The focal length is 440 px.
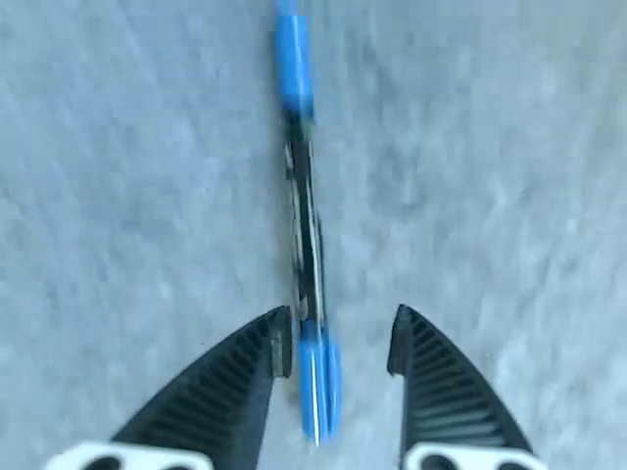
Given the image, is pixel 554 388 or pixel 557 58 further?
pixel 554 388

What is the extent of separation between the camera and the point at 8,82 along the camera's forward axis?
133mm

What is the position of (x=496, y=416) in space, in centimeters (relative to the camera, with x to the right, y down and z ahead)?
(3.3, 3.5, 8.5)

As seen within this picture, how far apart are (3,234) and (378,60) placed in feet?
0.44

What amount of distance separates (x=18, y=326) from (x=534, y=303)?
0.18m

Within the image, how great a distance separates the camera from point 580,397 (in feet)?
0.55

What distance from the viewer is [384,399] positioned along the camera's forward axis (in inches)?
6.53

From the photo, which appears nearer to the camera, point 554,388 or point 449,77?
point 449,77

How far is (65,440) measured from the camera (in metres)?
0.17

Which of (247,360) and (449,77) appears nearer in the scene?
(247,360)

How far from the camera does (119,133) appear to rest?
0.451 feet

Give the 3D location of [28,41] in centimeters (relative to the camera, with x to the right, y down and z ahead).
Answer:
(-8.7, -5.7, 12.9)

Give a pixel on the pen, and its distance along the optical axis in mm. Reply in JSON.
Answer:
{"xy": [309, 246], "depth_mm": 143}

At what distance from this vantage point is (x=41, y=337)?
6.14 inches

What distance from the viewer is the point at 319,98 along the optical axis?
0.445ft

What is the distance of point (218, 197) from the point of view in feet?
0.47

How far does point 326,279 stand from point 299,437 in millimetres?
65

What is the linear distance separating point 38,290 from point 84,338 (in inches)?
0.88
